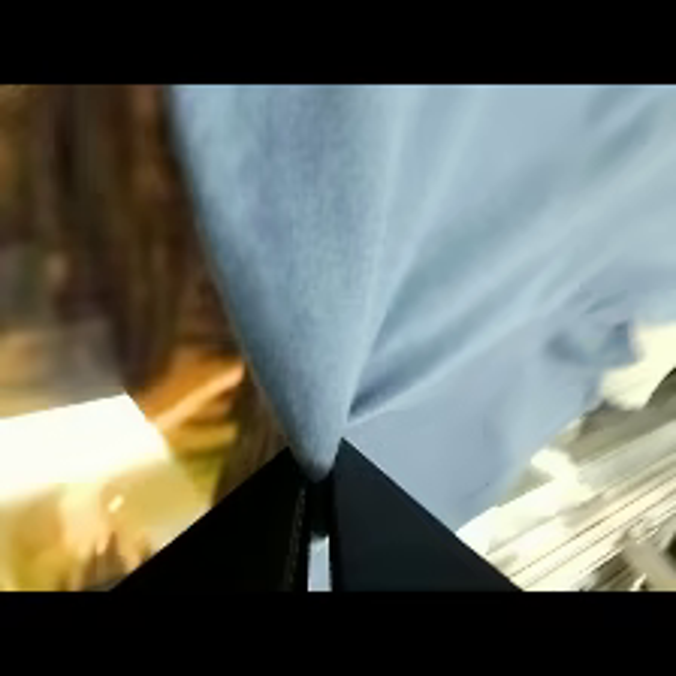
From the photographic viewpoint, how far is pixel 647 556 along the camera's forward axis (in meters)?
0.546

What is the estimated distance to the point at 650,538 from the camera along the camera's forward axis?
1.907 ft

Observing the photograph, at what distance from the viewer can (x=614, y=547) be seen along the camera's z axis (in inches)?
22.14

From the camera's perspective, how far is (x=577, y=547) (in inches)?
20.36

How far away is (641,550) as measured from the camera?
0.553 meters

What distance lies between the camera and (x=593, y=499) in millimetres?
499
